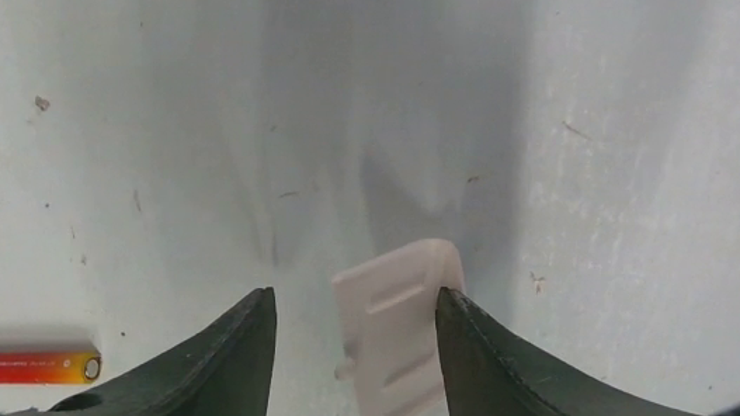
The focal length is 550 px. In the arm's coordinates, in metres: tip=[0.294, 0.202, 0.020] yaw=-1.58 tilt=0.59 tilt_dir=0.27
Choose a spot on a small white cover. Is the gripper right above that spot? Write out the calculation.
Small white cover: pixel (386, 297)
Where the gripper would land: (355, 300)
Error right in the picture ≈ 0.008 m
Error up in the picture ≈ 0.000 m
Picture right, in the arm's axes = (cos(yaw), sin(yaw)) = (cos(-1.58), sin(-1.58)) = (-0.009, -1.000)
Picture up, in the arm's axes = (-sin(yaw), cos(yaw)) = (1.000, -0.009)
Move = error right × picture right + error up × picture up = 0.008 × (-0.009, -1.000) + 0.000 × (1.000, -0.009) = (0.000, -0.008) m
Target = tip + move = (0.294, 0.202) + (0.000, -0.008) = (0.294, 0.194) m
Length of the move = √(0.000² + (-0.008)²) = 0.008 m
Lined up (within 0.02 m)? 0.008 < 0.02, so yes
